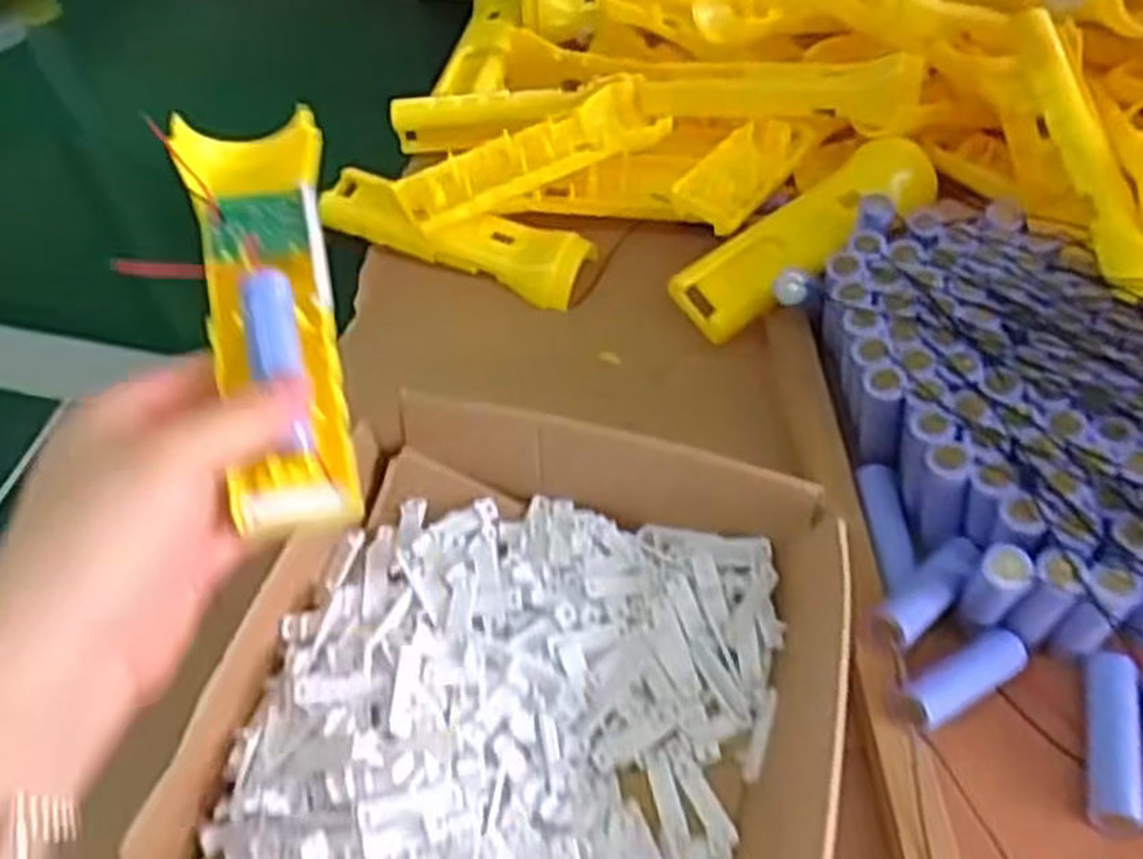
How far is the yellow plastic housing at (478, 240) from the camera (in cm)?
59.8
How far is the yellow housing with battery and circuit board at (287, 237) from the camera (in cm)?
37.5
